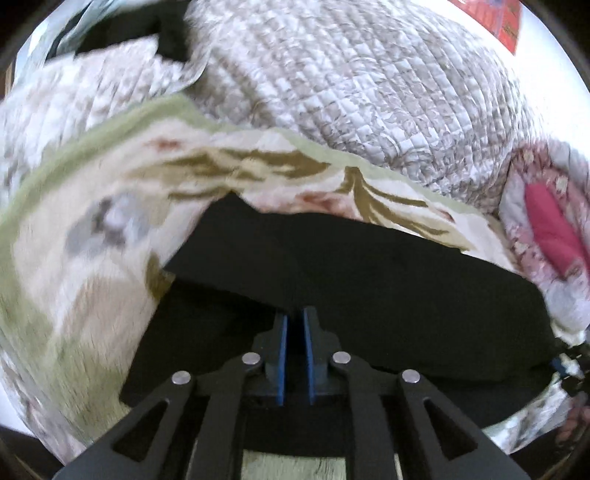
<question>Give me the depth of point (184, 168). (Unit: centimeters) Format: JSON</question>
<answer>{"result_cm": 21.5}</answer>
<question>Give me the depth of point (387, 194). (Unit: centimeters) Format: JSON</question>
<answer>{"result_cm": 34.3}</answer>
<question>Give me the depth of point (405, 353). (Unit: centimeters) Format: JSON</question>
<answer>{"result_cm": 13.7}</answer>
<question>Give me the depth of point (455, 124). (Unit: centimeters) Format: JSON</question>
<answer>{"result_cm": 34.6}</answer>
